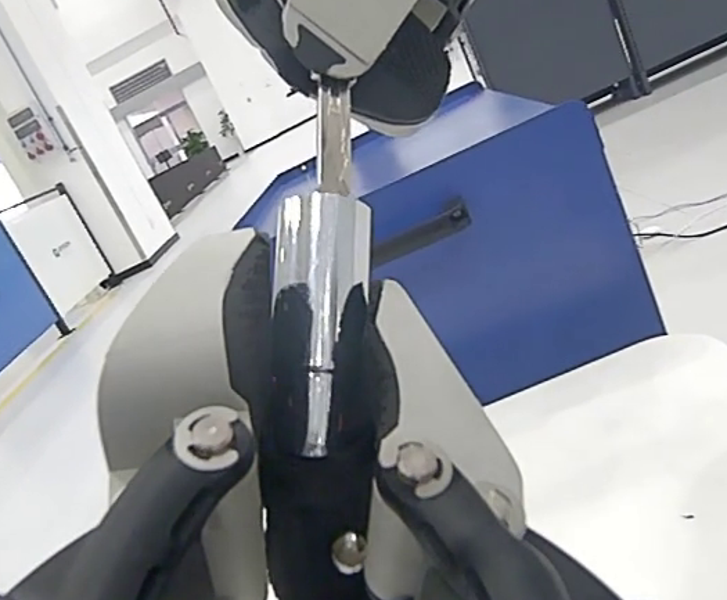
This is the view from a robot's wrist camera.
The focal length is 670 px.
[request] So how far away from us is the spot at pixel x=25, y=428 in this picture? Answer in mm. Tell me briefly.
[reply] The spot at pixel x=25, y=428 sits about 3526 mm away.
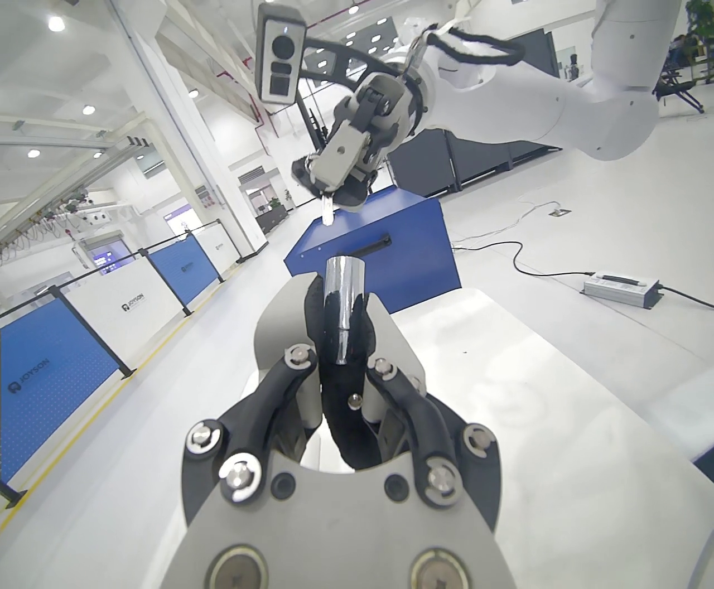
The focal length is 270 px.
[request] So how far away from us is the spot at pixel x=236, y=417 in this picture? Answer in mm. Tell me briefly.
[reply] The spot at pixel x=236, y=417 sits about 79 mm away.
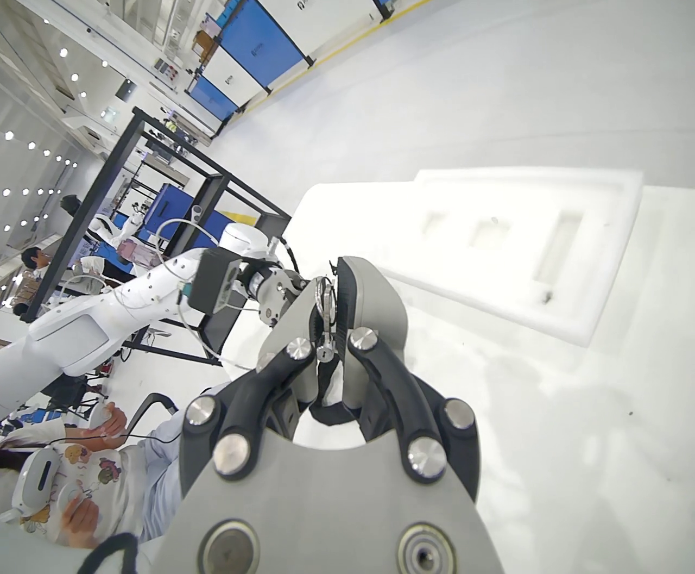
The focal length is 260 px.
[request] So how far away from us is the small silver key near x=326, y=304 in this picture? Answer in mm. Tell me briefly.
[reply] The small silver key near x=326, y=304 sits about 109 mm away.
